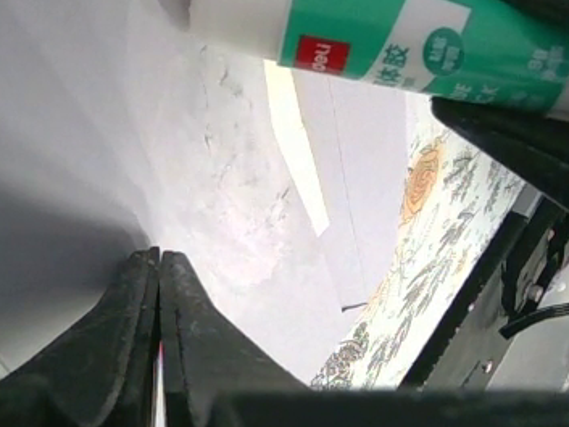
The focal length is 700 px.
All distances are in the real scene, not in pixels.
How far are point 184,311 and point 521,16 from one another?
74 mm

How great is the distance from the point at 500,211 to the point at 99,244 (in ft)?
0.941

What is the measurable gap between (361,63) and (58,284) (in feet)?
0.231

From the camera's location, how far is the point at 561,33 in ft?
0.394

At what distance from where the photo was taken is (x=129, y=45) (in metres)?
0.125

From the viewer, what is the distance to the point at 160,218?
150 mm

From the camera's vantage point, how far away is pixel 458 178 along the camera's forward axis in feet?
1.009

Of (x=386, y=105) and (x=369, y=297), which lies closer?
(x=386, y=105)

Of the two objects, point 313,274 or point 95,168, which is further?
point 313,274

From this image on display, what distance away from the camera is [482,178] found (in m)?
0.336

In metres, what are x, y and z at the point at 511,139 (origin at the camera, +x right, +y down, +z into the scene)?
(0.038, -0.013, 0.125)

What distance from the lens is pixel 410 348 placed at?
1.119ft

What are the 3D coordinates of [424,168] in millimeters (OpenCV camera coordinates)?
(51, -17, 272)

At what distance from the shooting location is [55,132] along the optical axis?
0.117 m

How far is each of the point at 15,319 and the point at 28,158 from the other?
1.26 inches

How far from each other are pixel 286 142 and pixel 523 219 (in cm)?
28.6

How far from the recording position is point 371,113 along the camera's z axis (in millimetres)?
216

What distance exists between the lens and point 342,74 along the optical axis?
0.128 meters

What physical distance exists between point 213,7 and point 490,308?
351mm

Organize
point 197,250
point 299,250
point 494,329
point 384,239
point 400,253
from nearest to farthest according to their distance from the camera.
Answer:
point 197,250
point 299,250
point 384,239
point 400,253
point 494,329

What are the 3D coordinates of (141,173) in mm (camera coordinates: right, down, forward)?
(-30, -8, 140)

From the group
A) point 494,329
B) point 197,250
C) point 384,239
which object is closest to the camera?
point 197,250
